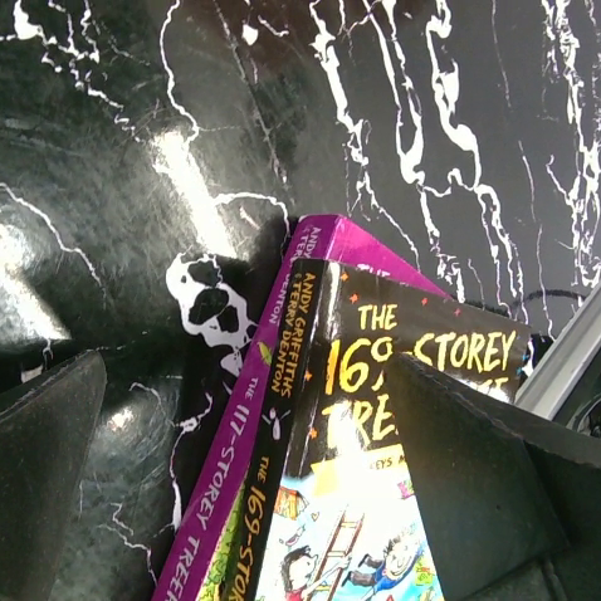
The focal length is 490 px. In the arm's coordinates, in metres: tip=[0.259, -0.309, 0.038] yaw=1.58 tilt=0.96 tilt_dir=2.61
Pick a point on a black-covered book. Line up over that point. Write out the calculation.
Black-covered book: at (331, 522)
Where the gripper would land: (196, 351)
Error right in the picture ~ 0.028 m
Error up in the picture ~ -0.055 m
Picture right, in the arm's axes = (cos(yaw), sin(yaw)) = (cos(1.58), sin(1.58)) = (-0.009, 1.000)
Picture up, in the arm's axes = (-sin(yaw), cos(yaw)) = (-1.000, -0.009)
Move = error right * picture right + error up * picture up = 0.028 * (-0.009, 1.000) + (-0.055) * (-1.000, -0.009) = (0.055, 0.028) m
New position = tip + move = (0.259, -0.309) + (0.055, 0.028) = (0.314, -0.281) m
Length of the move = sqrt(0.055**2 + 0.028**2) = 0.062 m
Lined up before moving (within 0.02 m)? 0.062 >= 0.02, so no
